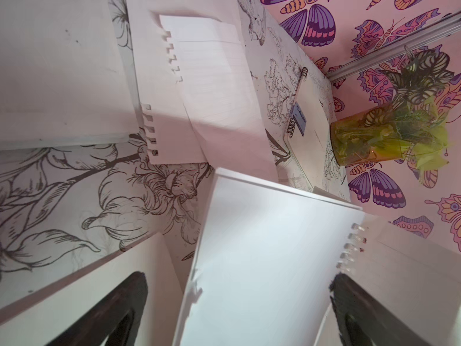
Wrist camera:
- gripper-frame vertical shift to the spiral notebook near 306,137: down: 5 centimeters
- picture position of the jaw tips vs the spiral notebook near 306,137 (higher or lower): lower
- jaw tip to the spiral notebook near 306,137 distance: 39 centimeters
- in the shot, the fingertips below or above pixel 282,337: above
